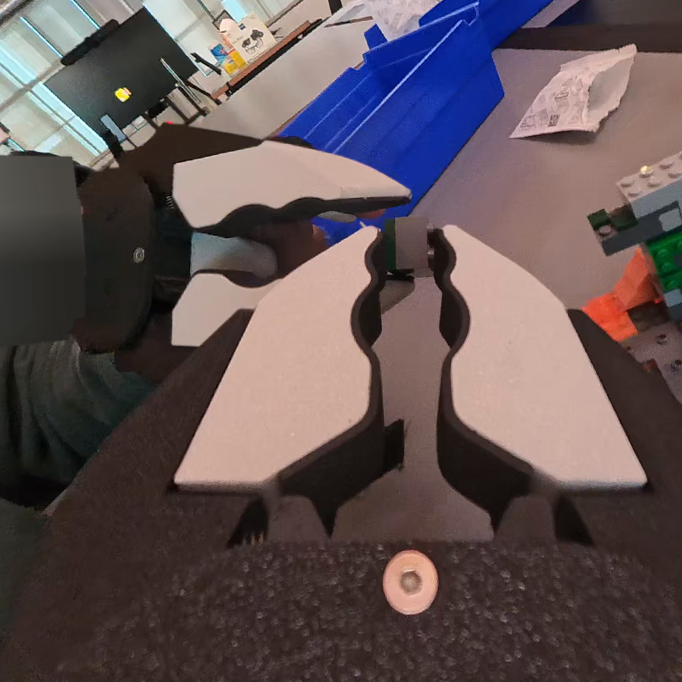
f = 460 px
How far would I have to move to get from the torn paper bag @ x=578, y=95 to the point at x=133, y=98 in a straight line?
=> 225.1in
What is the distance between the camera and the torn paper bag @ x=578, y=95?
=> 12.9in
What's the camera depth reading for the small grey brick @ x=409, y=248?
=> 5.1in
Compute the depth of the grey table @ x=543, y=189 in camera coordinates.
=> 12.9in
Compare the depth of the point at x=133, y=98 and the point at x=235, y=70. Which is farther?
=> the point at x=133, y=98
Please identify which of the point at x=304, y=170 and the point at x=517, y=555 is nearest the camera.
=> the point at x=517, y=555
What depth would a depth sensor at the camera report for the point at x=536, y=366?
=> 3.1in
